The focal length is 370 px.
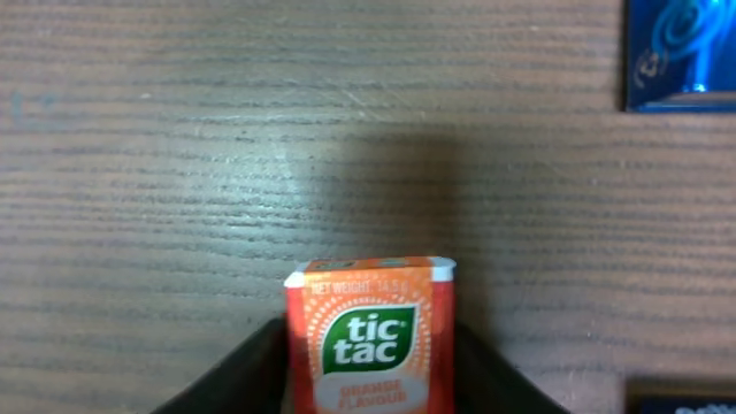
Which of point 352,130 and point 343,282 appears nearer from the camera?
point 343,282

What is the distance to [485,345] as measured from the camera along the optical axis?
0.080m

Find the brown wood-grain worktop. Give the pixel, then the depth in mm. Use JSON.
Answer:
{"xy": [173, 173], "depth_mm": 99}

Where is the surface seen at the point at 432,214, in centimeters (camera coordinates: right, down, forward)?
(1.9, 0.2, 9.9)

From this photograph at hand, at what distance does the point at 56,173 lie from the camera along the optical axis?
99 millimetres

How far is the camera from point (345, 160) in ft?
0.325

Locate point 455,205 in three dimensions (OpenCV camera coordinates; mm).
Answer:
(26, -1, 99)

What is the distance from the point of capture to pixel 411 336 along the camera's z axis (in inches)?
3.05

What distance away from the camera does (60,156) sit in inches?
3.88

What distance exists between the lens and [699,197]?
10.0 centimetres

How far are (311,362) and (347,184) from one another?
4.5 centimetres

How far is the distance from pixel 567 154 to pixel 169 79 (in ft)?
0.354

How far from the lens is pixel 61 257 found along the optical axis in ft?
0.324

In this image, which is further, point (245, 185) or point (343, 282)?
point (245, 185)

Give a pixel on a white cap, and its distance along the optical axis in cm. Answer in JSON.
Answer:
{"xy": [443, 270], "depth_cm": 7.8}

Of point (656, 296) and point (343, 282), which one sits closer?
point (343, 282)

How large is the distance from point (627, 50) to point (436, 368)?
0.096 metres

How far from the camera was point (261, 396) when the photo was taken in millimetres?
80

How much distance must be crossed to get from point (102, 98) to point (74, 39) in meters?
0.017
